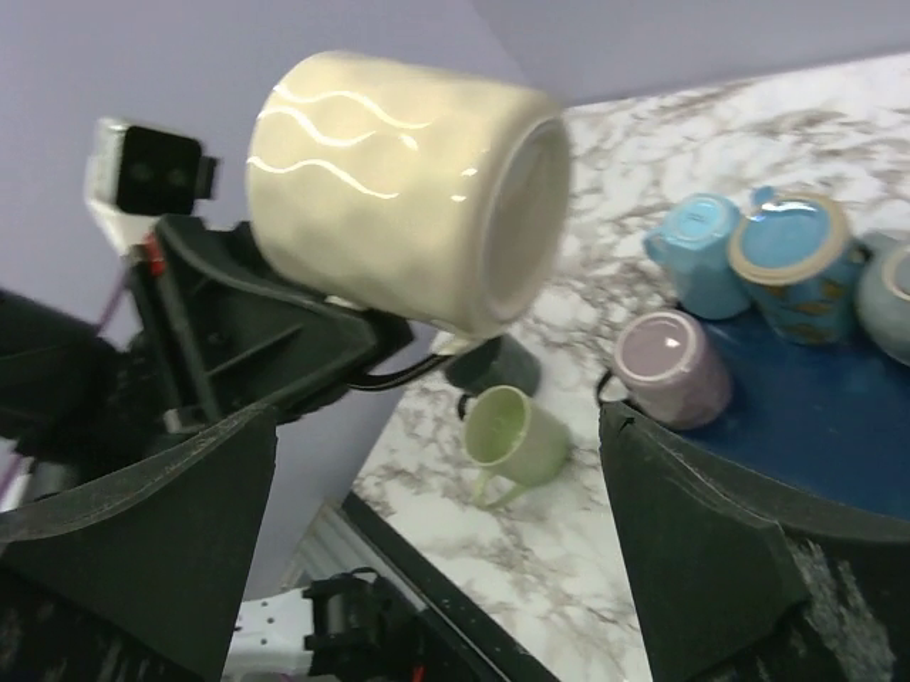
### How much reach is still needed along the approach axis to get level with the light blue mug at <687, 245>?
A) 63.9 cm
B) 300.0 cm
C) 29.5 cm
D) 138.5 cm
C)

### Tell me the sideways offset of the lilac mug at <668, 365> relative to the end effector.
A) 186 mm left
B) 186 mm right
B)

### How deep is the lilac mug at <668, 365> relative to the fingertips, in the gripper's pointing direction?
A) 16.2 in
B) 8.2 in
B)

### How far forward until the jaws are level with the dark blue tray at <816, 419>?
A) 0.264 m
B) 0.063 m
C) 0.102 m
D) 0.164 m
D)

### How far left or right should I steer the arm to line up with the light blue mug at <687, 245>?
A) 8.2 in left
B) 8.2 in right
B)

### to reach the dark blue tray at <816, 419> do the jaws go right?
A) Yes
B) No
A)

